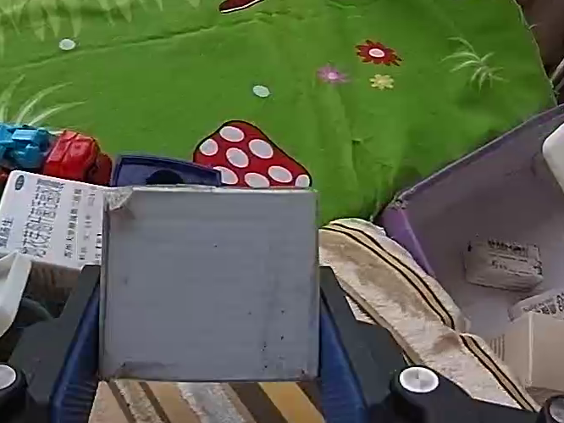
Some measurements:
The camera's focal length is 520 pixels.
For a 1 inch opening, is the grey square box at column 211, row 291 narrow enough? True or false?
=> false
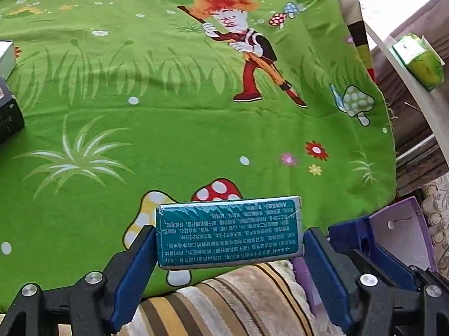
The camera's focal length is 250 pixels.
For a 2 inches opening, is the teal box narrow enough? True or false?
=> true
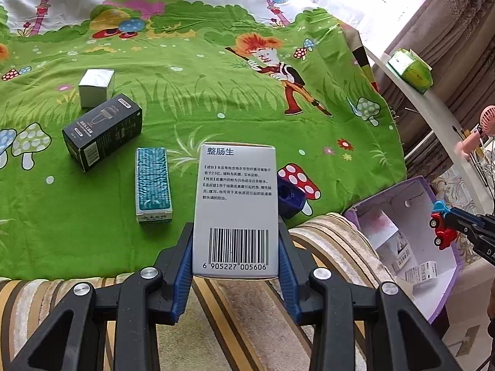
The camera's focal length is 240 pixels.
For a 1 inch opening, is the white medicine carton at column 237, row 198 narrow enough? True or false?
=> false
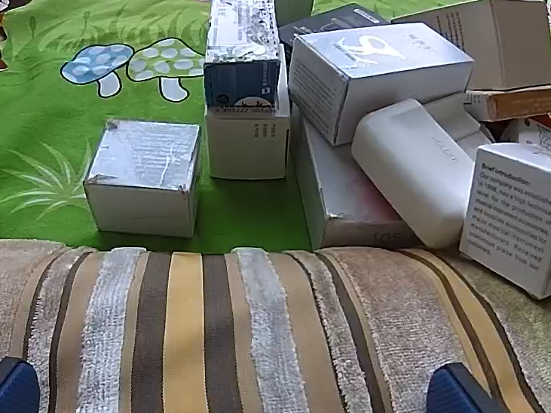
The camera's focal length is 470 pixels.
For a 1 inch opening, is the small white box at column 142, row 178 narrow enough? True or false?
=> false
